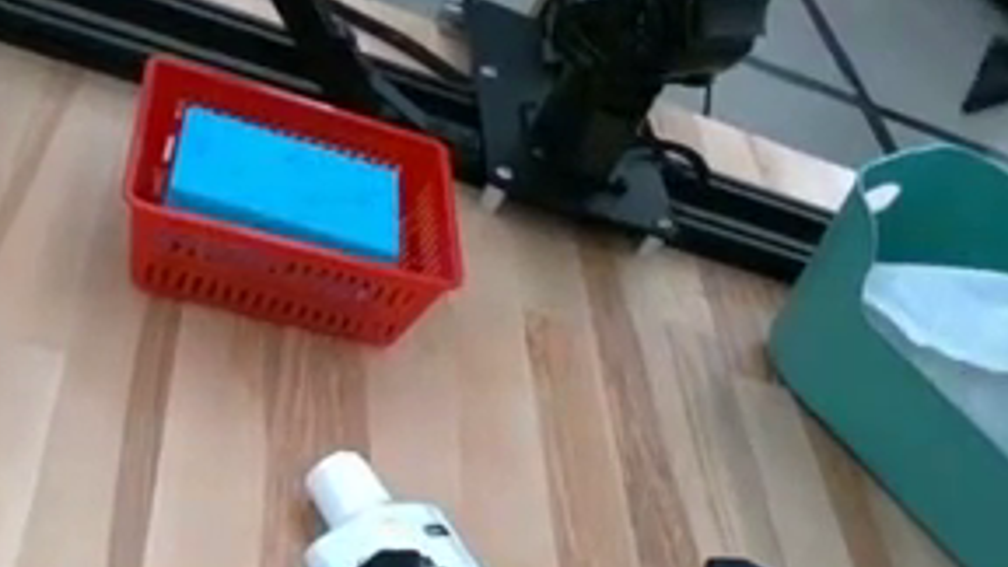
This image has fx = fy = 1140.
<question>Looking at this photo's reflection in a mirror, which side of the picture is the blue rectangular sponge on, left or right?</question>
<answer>Right.</answer>
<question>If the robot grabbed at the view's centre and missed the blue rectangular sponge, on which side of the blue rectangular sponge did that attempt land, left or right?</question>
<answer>Right.</answer>
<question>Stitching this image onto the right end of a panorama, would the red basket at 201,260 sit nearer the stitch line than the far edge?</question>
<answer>Yes.</answer>
